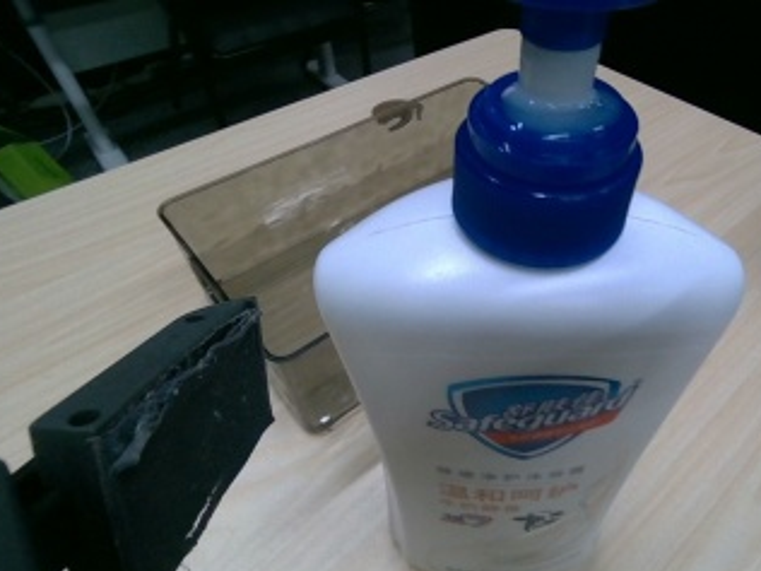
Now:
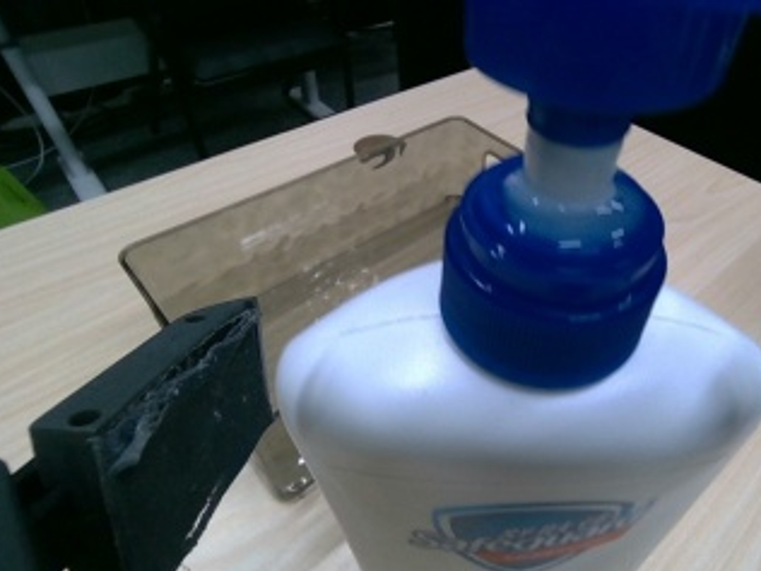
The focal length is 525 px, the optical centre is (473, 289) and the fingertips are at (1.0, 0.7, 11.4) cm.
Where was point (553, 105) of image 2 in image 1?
[542, 13]
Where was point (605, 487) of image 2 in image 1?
[595, 361]
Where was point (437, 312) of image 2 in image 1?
[450, 212]
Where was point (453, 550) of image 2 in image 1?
[466, 430]
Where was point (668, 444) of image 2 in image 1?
[651, 321]
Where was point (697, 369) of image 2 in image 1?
[676, 262]
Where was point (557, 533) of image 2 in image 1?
[555, 411]
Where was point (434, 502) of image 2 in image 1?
[449, 378]
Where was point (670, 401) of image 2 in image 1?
[652, 286]
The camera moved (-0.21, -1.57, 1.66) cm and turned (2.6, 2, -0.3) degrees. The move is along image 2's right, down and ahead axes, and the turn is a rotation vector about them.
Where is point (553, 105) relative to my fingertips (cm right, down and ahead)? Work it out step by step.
Match in image 1: (542, 13)
Lens distortion: small
With the camera's turn undone = (542, 13) rotated by (-2.6, -2, 0.3) degrees = (523, 44)
Disparity in y = 44 − 105 = -61 px
Pixels from centre = 44 − 289 = -245 px
Depth = (focal length × move down − pixels from centre × move ahead) / disparity = (525 × (-1.57) − (-245) × 1.66) / (-61) = (-824.25 − (-406.7)) / (-61) = -417.55 / (-61) = 6.8 cm
Right of the camera = (x − centre x) × depth / focal length = (553 − 473) × 6.8 / 525 = 1.0 cm
Down from the camera = (y − centre y) × depth / focal length = (105 − 289) × 6.8 / 525 = -2.4 cm
Offset = (right, down, depth) − fingertips = (1.0, -2.4, 6.8) − (1.0, 0.7, 11.4) = (0.0, -3.1, -4.6) cm
Would closing now pinch that exact spot? no
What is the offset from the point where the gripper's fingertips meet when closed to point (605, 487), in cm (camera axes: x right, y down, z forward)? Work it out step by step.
Match in image 1: (595, 361)
Lens distortion: small
With the camera's turn undone = (595, 361) rotated by (-2.6, -2, 0.3) degrees = (576, 385)
Disparity in y = 385 − 487 = -102 px
Pixels from centre = 385 − 289 = 96 px
Depth = (focal length × move down − pixels from centre × move ahead) / disparity = (525 × (-1.57) − 96 × 1.66) / (-102) = (-824.25 − 159.36) / (-102) = -983.61 / (-102) = 9.6 cm
Right of the camera = (x − centre x) × depth / focal length = (605 − 473) × 9.6 / 525 = 2.4 cm
Down from the camera = (y − centre y) × depth / focal length = (487 − 289) × 9.6 / 525 = 3.6 cm
Offset = (right, down, depth) − fingertips = (2.4, 3.6, 9.6) − (1.0, 0.7, 11.4) = (1.4, 2.9, -1.8) cm
Would closing now pinch that exact spot? no
